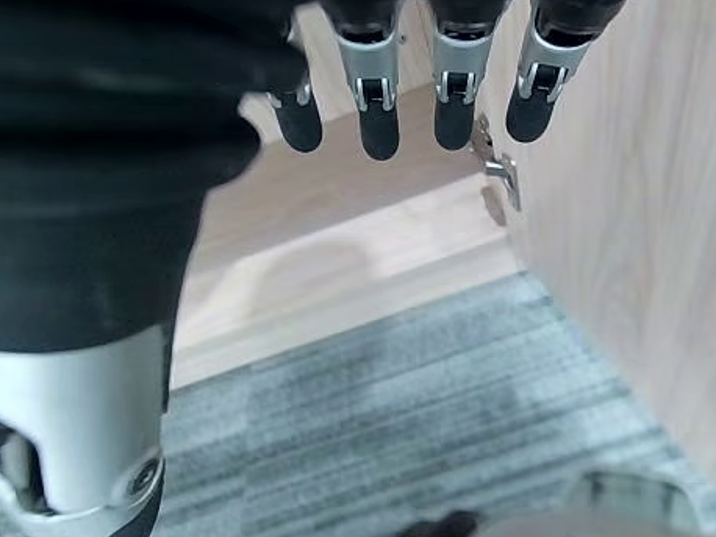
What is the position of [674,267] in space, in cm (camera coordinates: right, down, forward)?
(16.8, 0.0, 25.8)

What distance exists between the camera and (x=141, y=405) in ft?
0.257

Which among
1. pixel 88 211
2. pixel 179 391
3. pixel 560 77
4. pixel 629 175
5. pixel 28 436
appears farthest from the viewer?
pixel 179 391

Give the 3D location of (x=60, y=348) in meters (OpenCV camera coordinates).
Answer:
(-0.038, 0.010, 0.064)

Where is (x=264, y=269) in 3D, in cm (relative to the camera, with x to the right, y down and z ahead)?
(-10.1, 0.1, 53.7)

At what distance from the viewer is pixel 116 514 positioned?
91 mm

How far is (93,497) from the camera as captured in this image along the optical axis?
84mm

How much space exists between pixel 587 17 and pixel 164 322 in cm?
10.7

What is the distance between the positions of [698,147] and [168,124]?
0.751 feet

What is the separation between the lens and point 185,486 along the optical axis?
19.21 inches

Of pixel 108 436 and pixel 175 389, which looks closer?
pixel 108 436

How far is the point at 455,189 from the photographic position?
51.4cm

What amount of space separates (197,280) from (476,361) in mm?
321

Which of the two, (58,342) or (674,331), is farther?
(674,331)

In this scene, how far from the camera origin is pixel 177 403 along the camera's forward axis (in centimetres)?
54.3

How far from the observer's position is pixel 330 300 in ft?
1.826

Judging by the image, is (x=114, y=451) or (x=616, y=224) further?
(x=616, y=224)

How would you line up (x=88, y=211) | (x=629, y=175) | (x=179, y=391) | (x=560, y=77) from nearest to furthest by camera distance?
1. (x=88, y=211)
2. (x=560, y=77)
3. (x=629, y=175)
4. (x=179, y=391)

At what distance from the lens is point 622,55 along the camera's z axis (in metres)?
0.223

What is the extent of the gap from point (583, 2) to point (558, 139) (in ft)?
0.799

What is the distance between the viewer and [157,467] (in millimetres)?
94

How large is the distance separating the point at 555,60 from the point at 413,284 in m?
0.413

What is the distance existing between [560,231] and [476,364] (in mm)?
158
